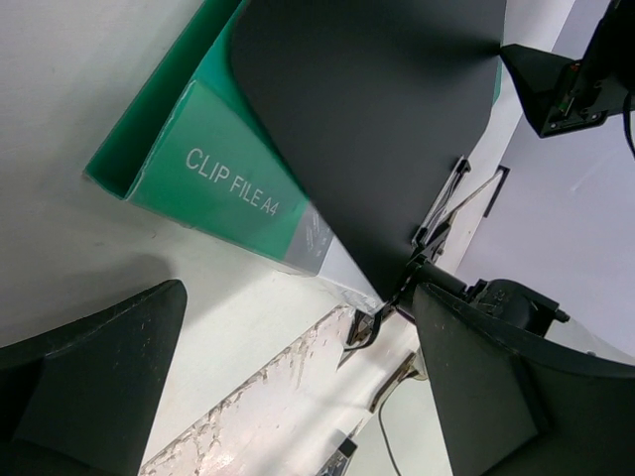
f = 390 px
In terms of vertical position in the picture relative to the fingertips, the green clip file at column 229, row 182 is further up.
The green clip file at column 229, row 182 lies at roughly 12.5 cm from the camera.
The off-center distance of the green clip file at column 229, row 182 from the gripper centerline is 2.2 cm left.
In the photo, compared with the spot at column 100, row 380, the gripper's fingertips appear higher.
